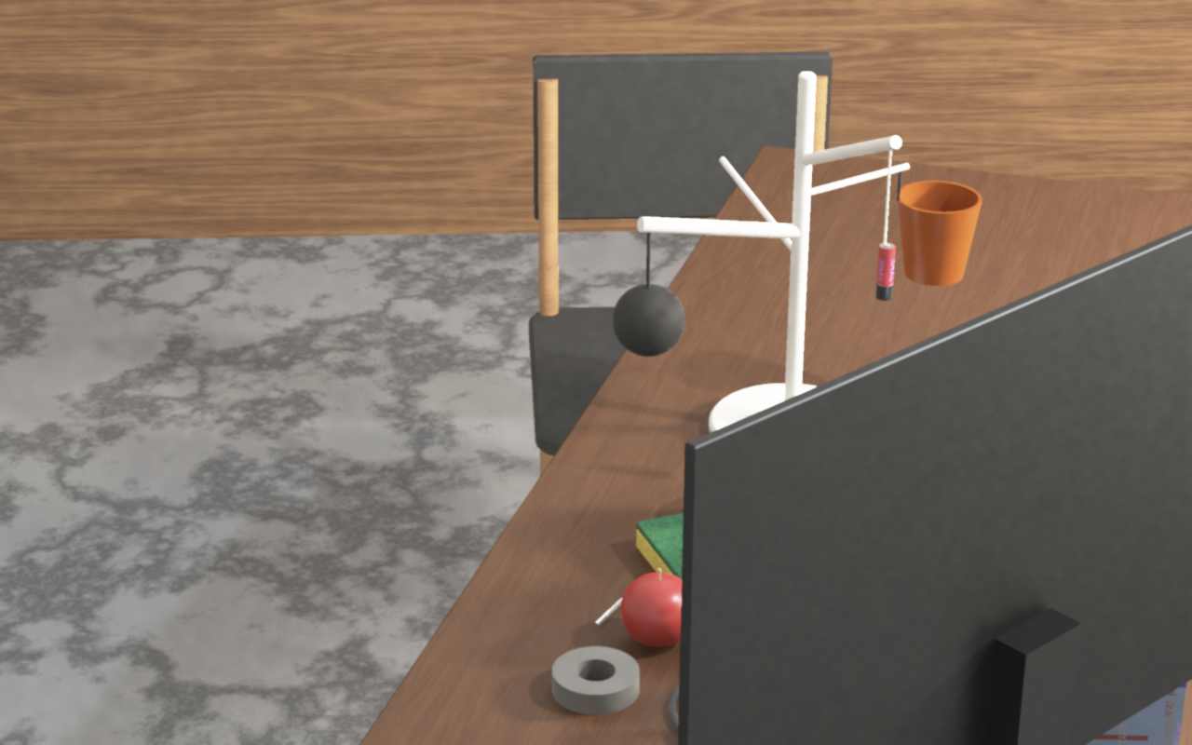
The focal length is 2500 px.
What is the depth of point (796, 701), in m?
1.454
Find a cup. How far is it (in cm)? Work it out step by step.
Pixel: (937, 230)
Edge pixels: (922, 283), (943, 182)
Span in pixels = √((943 − 922)² + (283 − 182)²) = 103 px
Real span ≈ 10.4 cm
Depth = focal length × real span / span in pixels = 2500 × 10.4 / 103 = 252.4 cm
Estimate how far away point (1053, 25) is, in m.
4.932
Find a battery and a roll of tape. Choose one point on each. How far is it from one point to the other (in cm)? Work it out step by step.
Battery: pixel (885, 271), depth ≈ 218.9 cm
Roll of tape: pixel (600, 692), depth ≈ 198.2 cm
Offset in the image plane ≈ 42.4 cm
Depth offset = 218.9 − 198.2 = 20.7 cm
Straight-line distance = √(offset in the image plane² + depth offset²) = √(42.4² + 20.7²) = 47.2 cm
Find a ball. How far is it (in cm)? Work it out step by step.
Pixel: (648, 319)
Edge pixels: (623, 294), (673, 345)
Span in pixels = √((673 − 623)² + (345 − 294)²) = 71 px
Real span ≈ 6.5 cm
Depth = focal length × real span / span in pixels = 2500 × 6.5 / 71 = 228.9 cm
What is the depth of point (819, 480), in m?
1.395
